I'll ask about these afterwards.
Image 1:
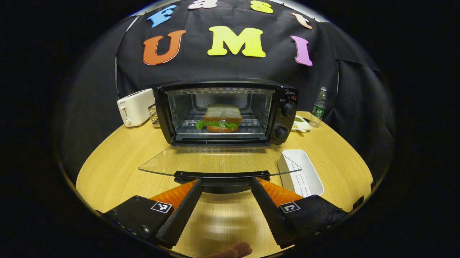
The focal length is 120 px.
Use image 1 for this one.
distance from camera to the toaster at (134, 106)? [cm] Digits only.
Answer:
35.6
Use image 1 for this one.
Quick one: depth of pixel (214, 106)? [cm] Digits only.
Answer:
35.5
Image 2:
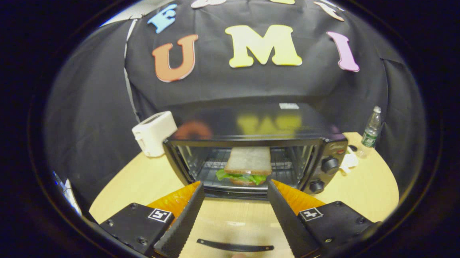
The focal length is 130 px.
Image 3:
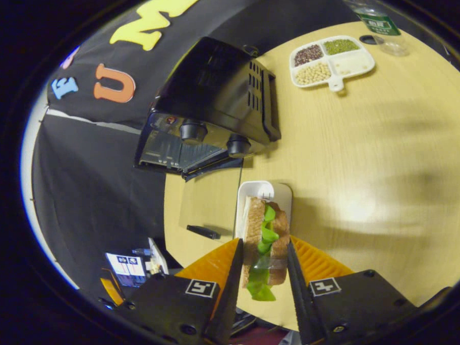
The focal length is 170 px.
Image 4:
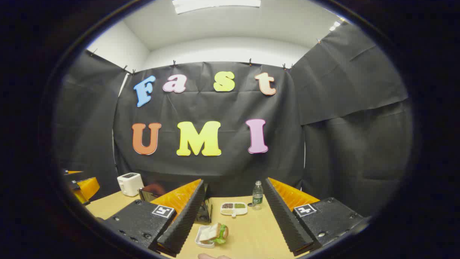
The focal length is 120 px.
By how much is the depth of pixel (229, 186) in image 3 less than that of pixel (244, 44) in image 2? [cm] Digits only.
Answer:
13.0
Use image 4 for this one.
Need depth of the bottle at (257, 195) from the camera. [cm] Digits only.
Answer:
56.4
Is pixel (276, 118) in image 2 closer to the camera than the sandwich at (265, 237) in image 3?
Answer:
No.
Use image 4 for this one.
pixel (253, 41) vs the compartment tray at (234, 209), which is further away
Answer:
pixel (253, 41)
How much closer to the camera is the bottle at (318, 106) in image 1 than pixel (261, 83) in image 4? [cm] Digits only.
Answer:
65.9
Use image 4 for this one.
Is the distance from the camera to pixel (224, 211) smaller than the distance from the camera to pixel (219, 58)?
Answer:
Yes.
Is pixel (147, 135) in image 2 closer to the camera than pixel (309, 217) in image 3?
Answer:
No.
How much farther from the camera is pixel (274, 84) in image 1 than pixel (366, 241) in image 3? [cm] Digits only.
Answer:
11.2
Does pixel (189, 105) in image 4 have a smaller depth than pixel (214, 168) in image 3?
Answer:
No.
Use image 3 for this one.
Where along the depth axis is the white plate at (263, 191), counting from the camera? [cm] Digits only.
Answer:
24.6
